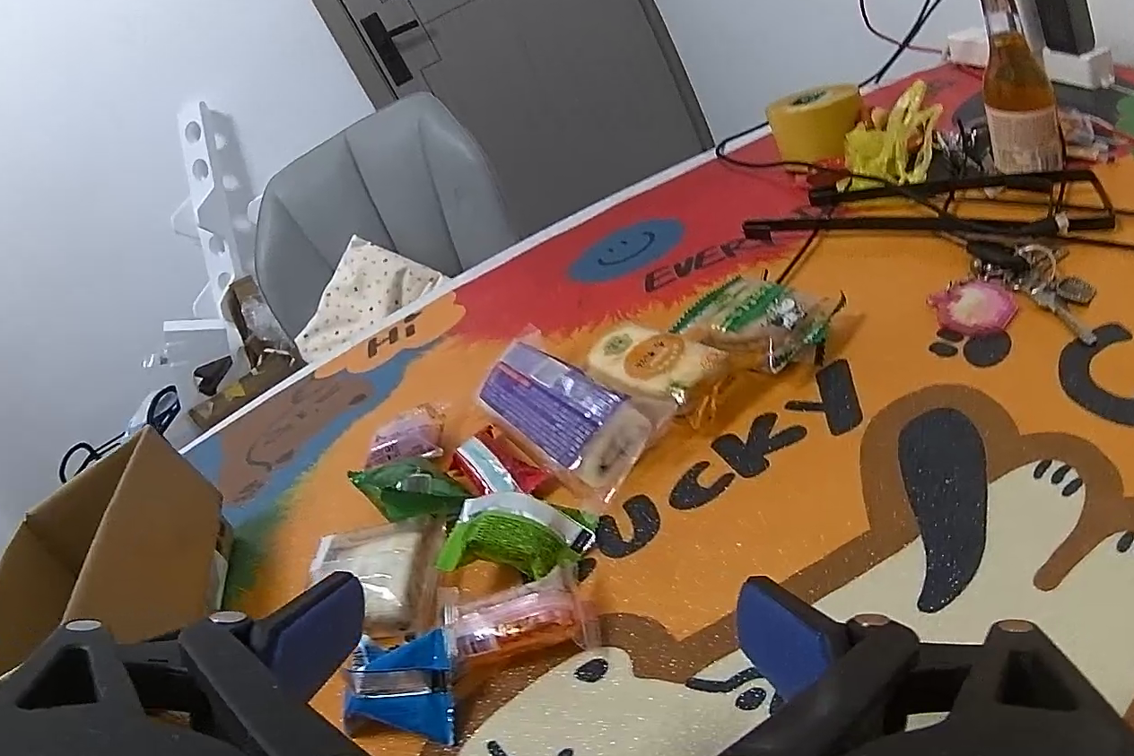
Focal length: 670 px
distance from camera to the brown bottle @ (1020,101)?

0.298 m.

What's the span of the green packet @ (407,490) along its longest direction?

0.054 m.

